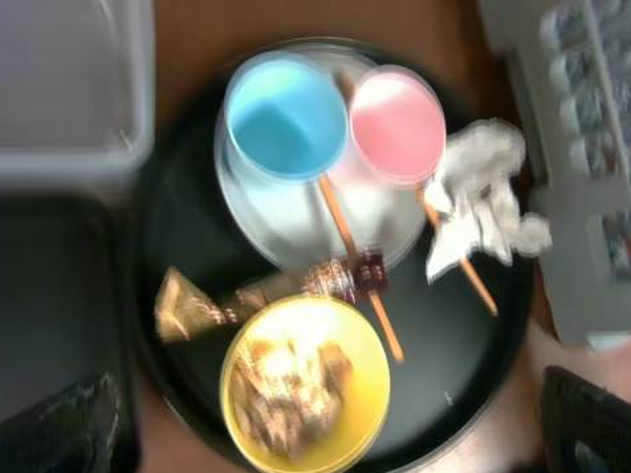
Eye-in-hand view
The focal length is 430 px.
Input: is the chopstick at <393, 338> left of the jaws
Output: Nope
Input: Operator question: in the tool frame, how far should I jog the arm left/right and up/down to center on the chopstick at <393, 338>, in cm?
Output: Right by 5.3 cm / down by 16.3 cm
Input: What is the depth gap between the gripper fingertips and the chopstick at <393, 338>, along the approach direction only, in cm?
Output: 21.9 cm
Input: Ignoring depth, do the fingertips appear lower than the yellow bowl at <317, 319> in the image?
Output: Yep
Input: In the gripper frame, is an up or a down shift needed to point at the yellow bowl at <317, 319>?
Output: Down
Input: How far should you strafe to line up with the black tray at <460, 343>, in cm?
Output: Right by 12.1 cm
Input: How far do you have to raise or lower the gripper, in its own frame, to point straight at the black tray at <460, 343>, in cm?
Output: Down by 19.2 cm
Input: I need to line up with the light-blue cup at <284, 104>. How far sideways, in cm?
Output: Left by 3.2 cm
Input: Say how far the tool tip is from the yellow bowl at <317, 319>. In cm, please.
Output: 22.6 cm
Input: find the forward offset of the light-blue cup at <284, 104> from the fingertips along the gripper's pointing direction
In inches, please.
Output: 9.2 in
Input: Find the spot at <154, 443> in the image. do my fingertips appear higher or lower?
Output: Higher
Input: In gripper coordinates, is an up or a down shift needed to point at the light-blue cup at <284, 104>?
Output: Up
